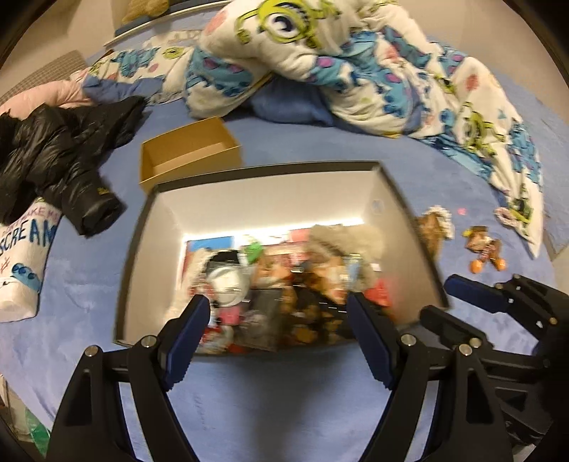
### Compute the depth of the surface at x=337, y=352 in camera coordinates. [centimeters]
23.7 centimeters

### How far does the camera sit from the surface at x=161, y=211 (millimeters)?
269 millimeters

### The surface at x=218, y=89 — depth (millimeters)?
457 millimeters

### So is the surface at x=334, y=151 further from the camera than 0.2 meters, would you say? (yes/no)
yes

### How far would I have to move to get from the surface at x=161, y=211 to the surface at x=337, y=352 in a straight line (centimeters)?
29.6 centimeters

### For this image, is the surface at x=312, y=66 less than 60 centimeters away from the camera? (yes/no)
yes

